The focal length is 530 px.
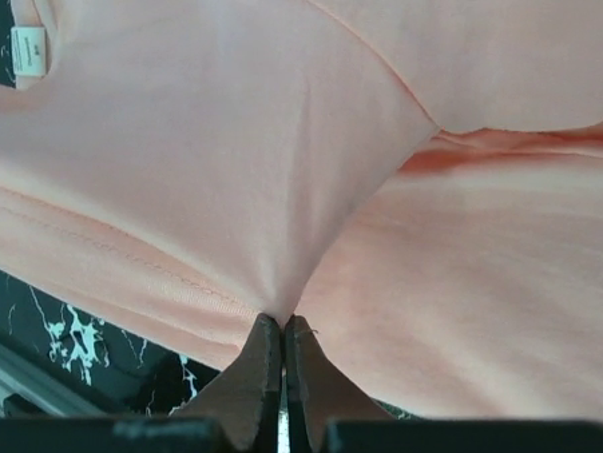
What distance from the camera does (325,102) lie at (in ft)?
0.572

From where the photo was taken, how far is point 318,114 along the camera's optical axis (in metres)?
0.174

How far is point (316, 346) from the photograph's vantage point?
11.7cm

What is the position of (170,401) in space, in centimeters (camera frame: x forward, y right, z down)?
(29.9, -7.7, 10.3)

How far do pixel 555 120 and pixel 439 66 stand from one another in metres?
0.037

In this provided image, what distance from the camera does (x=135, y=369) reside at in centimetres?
31.1

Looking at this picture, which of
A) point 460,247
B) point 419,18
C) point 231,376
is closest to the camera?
point 231,376

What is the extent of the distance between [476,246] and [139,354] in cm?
21.3

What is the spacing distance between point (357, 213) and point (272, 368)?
108 mm

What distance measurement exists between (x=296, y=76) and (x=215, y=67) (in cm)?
3.8

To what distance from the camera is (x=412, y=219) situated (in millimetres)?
189

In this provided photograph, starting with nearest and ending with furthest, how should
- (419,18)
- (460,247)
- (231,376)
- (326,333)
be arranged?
(231,376) → (419,18) → (460,247) → (326,333)

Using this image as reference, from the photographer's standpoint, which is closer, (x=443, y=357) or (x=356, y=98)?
(x=356, y=98)

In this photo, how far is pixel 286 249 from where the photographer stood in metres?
0.156

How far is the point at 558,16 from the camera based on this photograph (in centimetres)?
14.4

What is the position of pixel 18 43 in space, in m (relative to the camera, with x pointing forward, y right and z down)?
(0.288, -0.155, -0.100)

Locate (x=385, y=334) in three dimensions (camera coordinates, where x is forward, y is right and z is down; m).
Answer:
(0.204, 0.033, 0.043)

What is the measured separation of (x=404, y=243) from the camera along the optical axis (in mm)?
193

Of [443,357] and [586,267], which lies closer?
[586,267]

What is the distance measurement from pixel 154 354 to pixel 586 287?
22.7cm

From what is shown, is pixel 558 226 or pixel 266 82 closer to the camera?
pixel 558 226

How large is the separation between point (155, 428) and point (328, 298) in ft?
0.586

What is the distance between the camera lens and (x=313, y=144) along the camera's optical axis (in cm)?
17.1
